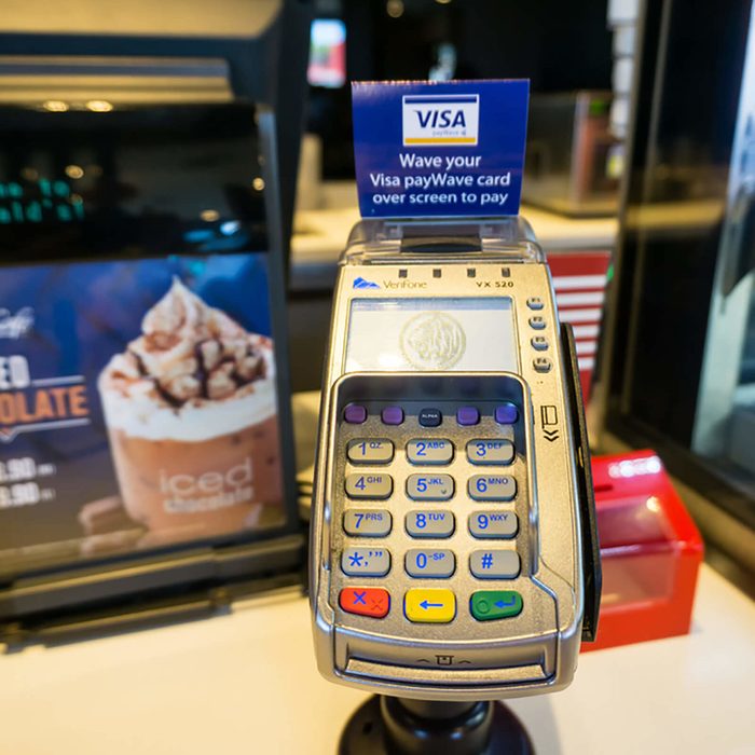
Any idea how far the green enter key at (495, 604) is from the red plastic box at (643, 552)? Use a full sentence.

In the real scene, the green enter key at (495, 604) and the red plastic box at (643, 552) are separated by 160 millimeters, point to point.

Any idea how far the hash key at (495, 564) is from the card payment terminal at (450, 470)? Use a full sentence.

In the real scene, the hash key at (495, 564) and the card payment terminal at (450, 470) are separated by 43 millimeters, point to point.

Any idea how far the terminal metal casing at (534, 471) is from the yellow backspace key at (429, 605)? Use a full sentence.

In the real scene, the terminal metal casing at (534, 471) and the yellow backspace key at (429, 605) are separated by 66 millimeters, point to point.

If you measured the green enter key at (495, 604) with a tape, what would you get along its longest side? Use a full sentence.

Lengthwise, the green enter key at (495, 604) comes in at around 19 millimeters.

How much jaw opening does the card payment terminal at (450, 470) require? Use a full sentence.

The width of the card payment terminal at (450, 470) is 106 millimeters.

Is the red plastic box or is the green enter key at (495, 604) the farther one from the camera? Use a full sentence.

Of the red plastic box and the green enter key at (495, 604), the camera is farther from the red plastic box.

how far away is the yellow backspace key at (429, 605) from the camera in this shot
Use a full sentence.

The yellow backspace key at (429, 605) lies at roughly 419 millimeters from the camera.

